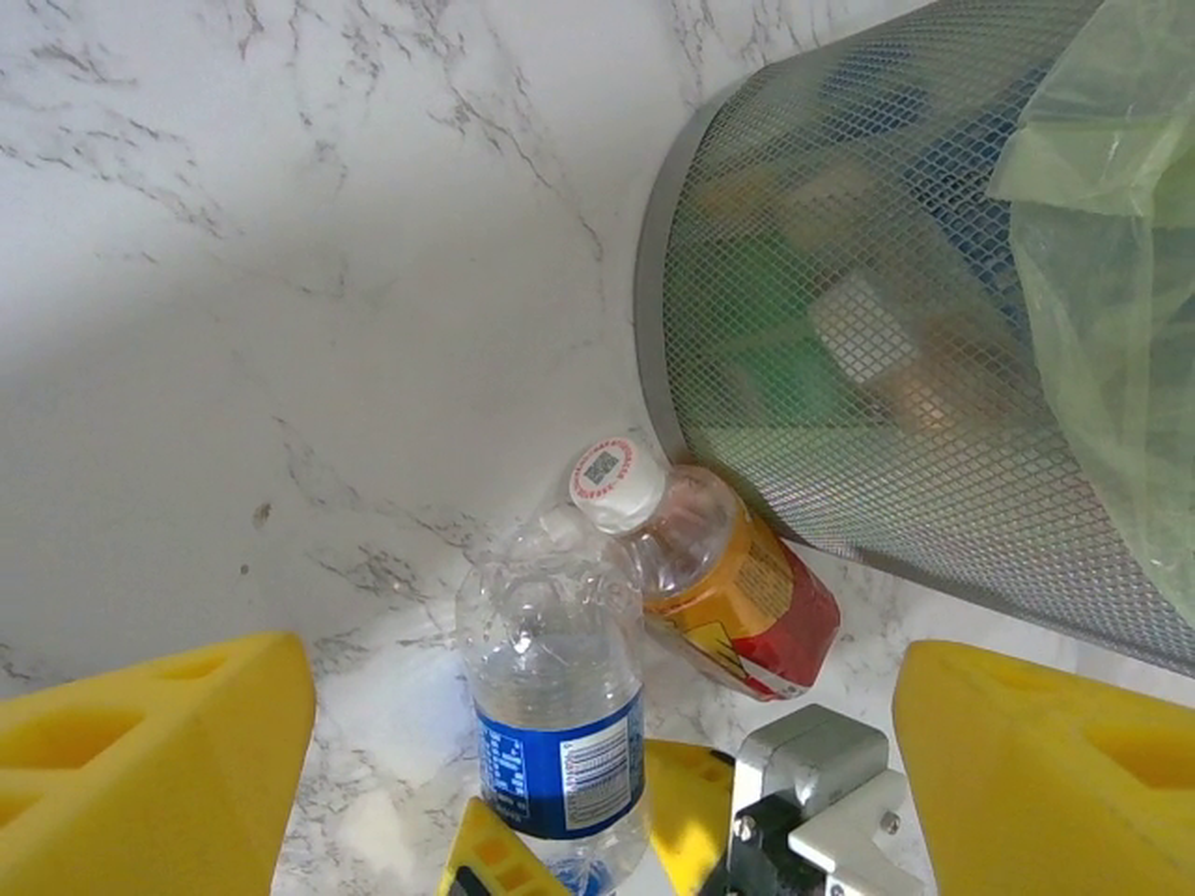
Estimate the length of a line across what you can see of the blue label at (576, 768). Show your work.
Physical span ≈ 5.2 cm
Edges: (483, 778), (643, 761)
Span in pixels = √((643 − 483)² + (778 − 761)²) = 161 px
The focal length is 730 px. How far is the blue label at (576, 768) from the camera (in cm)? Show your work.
Depth = focal length × physical span ÷ span in pixels = 730 × 5.2 ÷ 161 = 23.6 cm
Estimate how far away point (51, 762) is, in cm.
7.1
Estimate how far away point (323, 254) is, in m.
0.21
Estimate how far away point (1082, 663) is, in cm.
71.8
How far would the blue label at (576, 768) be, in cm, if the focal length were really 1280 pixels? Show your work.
Depth = focal length × physical span ÷ span in pixels = 1280 × 5.2 ÷ 161 = 41.3 cm
